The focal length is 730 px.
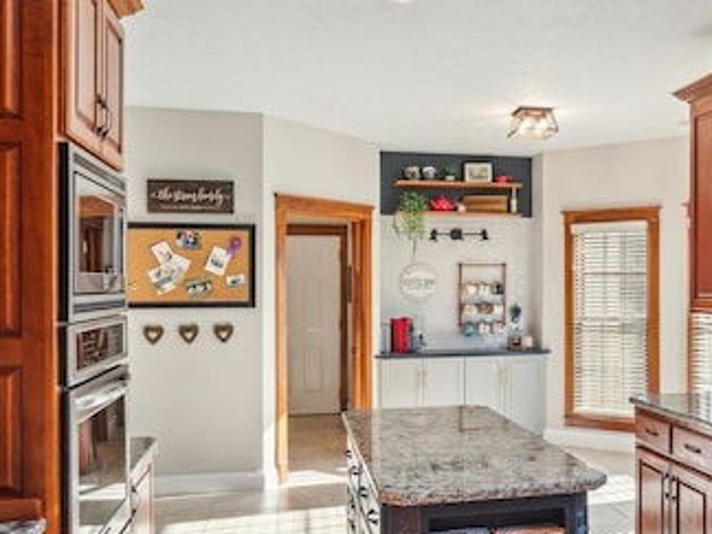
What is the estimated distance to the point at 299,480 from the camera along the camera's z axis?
5659 mm

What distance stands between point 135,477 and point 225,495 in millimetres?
2328

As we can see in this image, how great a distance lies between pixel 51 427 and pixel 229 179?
11.5 ft

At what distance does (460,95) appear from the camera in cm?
482

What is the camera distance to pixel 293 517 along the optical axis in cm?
471

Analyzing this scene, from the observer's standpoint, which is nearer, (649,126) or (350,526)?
(350,526)

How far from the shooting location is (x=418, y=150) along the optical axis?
6.65 meters

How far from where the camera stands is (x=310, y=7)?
3454 mm

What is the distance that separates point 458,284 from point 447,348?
0.59 m

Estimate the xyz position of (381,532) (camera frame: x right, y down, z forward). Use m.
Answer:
(0.08, 0.78, 2.10)

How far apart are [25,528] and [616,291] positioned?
17.4ft

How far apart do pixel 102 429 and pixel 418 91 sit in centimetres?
312

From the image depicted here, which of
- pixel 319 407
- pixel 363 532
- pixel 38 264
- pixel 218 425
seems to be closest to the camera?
pixel 38 264

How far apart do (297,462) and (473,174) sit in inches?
117

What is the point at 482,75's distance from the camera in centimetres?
437

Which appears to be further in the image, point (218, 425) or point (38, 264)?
point (218, 425)

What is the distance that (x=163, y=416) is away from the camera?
5.24 meters

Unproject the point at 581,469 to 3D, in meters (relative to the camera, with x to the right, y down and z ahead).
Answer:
(0.68, 0.61, 2.11)

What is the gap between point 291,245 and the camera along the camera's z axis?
8637 millimetres

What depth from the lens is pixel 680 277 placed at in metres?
5.83

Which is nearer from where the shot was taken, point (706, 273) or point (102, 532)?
point (102, 532)

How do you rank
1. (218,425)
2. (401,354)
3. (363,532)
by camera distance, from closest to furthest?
(363,532) → (218,425) → (401,354)

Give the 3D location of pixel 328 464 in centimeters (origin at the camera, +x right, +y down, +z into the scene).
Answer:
(-22, 167, 615)
